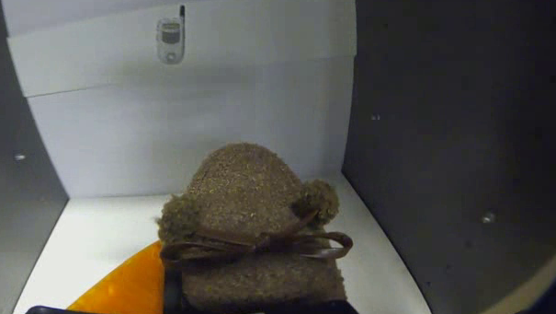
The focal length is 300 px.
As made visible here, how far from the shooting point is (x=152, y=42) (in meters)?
0.228

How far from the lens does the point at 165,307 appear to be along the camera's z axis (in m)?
0.081

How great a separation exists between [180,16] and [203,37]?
3.0cm

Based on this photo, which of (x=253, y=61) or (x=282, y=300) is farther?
(x=253, y=61)

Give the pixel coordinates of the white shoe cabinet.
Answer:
[182, 125]

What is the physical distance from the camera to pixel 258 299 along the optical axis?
89 mm

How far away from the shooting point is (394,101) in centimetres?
24.2

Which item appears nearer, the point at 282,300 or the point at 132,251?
the point at 282,300

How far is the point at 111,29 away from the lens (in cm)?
21.0

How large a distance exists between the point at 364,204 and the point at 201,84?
0.223m

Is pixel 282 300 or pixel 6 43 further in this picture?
pixel 6 43

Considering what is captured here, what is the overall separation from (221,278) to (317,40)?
0.816 ft

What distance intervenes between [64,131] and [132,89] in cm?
9.6

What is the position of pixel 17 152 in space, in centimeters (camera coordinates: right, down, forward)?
(-23.9, 0.6, 20.5)

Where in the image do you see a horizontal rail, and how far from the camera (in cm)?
(255, 33), 24.9 cm

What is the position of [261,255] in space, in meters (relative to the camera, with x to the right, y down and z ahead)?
(-0.004, 0.041, 0.106)

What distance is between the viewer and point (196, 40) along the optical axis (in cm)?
23.9

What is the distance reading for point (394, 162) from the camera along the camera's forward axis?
260 mm

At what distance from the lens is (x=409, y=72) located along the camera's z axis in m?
0.212
